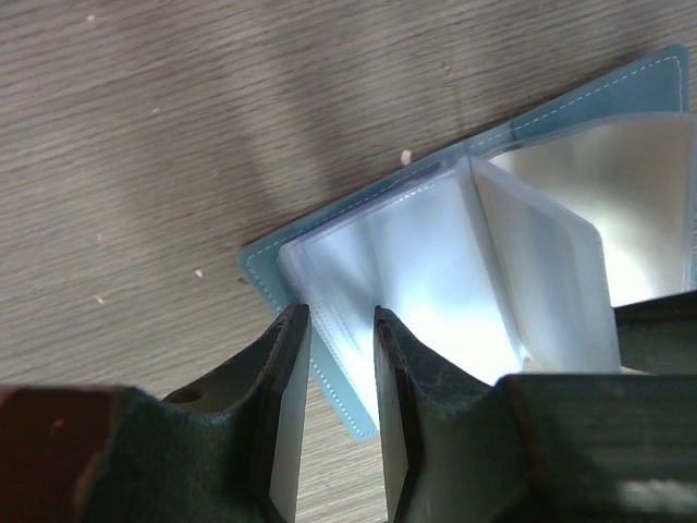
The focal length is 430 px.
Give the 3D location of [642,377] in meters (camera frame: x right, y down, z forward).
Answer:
(0.024, 0.009, 0.035)

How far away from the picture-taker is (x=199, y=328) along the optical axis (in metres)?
0.16

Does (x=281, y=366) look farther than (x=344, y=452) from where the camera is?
No

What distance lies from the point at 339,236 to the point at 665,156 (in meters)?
0.10

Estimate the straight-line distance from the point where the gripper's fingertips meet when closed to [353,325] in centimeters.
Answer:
1.1

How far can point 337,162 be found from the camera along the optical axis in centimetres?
13.8

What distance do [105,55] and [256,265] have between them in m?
0.07

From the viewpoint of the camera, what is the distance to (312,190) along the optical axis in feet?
0.46

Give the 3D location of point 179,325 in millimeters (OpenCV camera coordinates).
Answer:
(-62, 22, 154)

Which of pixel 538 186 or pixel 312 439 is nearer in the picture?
pixel 538 186

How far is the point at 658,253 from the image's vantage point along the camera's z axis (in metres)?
0.14

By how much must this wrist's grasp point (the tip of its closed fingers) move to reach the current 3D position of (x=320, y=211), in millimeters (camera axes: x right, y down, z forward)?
(-6, -36, -6)

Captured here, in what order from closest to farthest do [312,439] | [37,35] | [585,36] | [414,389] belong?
[414,389], [37,35], [585,36], [312,439]

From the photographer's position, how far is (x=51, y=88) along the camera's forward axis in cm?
11.5

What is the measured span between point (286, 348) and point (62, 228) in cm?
8.7

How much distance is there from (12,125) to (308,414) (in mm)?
145

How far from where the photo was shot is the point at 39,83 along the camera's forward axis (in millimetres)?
114

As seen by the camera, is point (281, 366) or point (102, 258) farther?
point (102, 258)

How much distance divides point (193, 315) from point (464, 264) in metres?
0.10

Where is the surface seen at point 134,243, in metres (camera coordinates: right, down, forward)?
(-0.070, -0.007, 0.138)

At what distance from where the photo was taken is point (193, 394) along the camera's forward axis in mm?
72

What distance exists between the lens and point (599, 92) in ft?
0.46

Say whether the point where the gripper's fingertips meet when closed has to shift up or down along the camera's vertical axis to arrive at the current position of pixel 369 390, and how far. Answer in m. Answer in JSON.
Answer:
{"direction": "down", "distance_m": 0.033}

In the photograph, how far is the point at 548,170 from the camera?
0.14 meters

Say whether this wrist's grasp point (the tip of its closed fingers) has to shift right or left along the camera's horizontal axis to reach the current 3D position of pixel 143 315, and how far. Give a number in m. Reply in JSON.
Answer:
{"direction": "left", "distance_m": 0.069}

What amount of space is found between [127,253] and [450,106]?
0.376 ft

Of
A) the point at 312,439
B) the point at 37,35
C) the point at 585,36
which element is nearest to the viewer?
the point at 37,35
